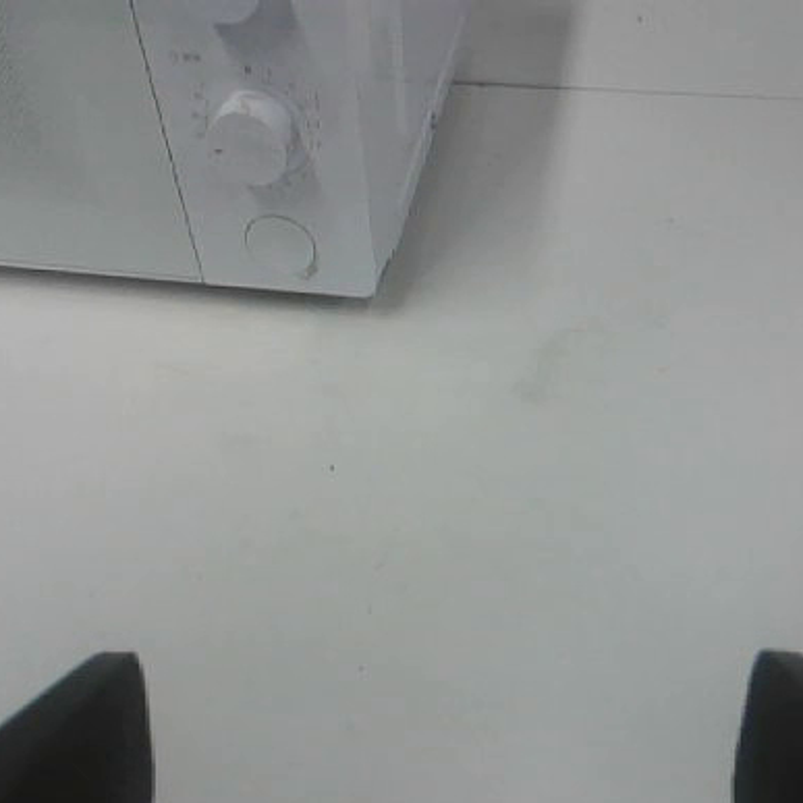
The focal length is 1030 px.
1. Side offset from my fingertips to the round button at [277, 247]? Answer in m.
0.072 m to the left.
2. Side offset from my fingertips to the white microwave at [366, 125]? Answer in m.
0.024 m to the left.
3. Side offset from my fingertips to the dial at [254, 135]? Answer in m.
0.072 m to the left.
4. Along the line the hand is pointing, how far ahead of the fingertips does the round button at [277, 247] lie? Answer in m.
0.422 m.
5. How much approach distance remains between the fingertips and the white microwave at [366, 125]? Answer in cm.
39.2 cm.
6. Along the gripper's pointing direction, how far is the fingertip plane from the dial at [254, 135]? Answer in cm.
37.3 cm.
